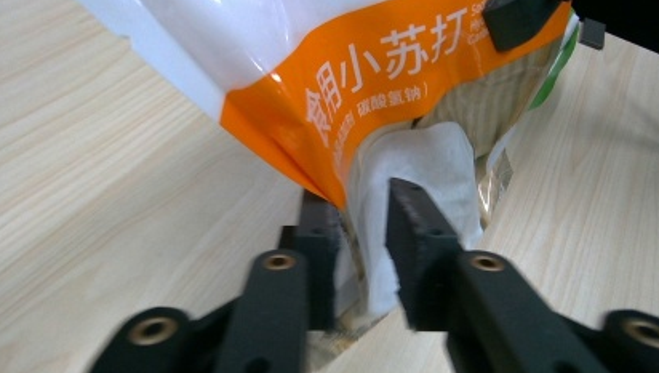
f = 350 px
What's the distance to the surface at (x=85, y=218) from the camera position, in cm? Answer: Around 17.9 centimetres.
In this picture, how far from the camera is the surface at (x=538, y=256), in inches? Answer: Around 7.7 inches.
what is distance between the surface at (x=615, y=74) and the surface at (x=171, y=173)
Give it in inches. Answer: Roughly 14.3 inches in a straight line.
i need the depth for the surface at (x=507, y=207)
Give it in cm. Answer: Close to 21.1 centimetres.
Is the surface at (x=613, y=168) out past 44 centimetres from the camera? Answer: No.
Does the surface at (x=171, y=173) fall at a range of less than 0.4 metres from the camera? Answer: Yes.
